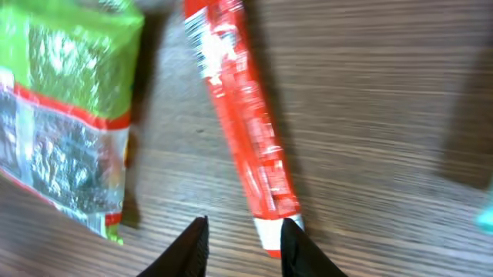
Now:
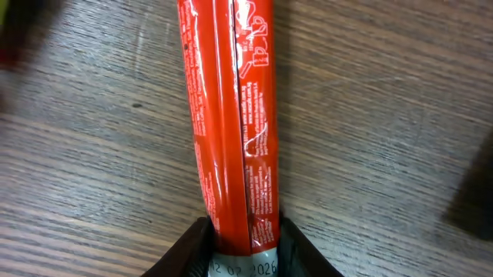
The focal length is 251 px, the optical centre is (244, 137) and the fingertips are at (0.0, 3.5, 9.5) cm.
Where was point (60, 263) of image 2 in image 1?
[179, 227]
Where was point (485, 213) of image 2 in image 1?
[473, 167]
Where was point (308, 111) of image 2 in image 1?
[300, 114]
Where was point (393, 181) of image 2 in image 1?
[378, 152]
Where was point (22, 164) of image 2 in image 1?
[152, 173]
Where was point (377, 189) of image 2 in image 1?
[368, 160]
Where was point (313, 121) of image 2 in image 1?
[306, 120]
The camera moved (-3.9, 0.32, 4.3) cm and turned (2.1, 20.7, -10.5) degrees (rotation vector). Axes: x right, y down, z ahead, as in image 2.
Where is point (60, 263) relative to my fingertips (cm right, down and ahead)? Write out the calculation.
In image 1: (179, 227)
Lens distortion: small
Corrected for the turn = (179, 227) rotated by (-2.1, -20.7, 10.5) degrees = (44, 231)
Disparity in y = 231 - 263 = -32 px
Pixels from centre = 231 - 137 = 94 px
Depth = (focal length * move down - pixels from centre * move ahead) / disparity = (251 * 0.32 - 94 * 4.3) / (-32) = (80.32 - 404.2) / (-32) = -323.88 / (-32) = 10.1 cm
Right of the camera = (x - centre x) * depth / focal length = (60 - 244) * 10.1 / 251 = -7.4 cm
Down from the camera = (y - centre y) * depth / focal length = (263 - 137) * 10.1 / 251 = 5.1 cm
From the fingertips = (right, down, depth) - fingertips = (-7.4, 5.1, 10.1) - (0.0, 3.5, 9.5) = (-7.4, 1.6, 0.6) cm
Between the fingers? no
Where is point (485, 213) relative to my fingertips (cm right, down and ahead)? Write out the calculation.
In image 1: (473, 167)
Lens distortion: small
Corrected for the turn = (473, 167) rotated by (-2.1, -20.7, 10.5) degrees = (337, 195)
Disparity in x = 337 - 485 = -148 px
Pixels from centre = 337 - 244 = 93 px
Depth = (focal length * move right - pixels from centre * move ahead) / disparity = (251 * (-3.9) - 93 * 4.3) / (-148) = (-978.9 - 399.9) / (-148) = -1378.8 / (-148) = 9.3 cm
Right of the camera: about 9.1 cm
Down from the camera: about 2.9 cm
From the fingertips = (right, down, depth) - fingertips = (9.1, 2.9, 9.3) - (0.0, 3.5, 9.5) = (9.1, -0.6, -0.2) cm
Between the fingers? no
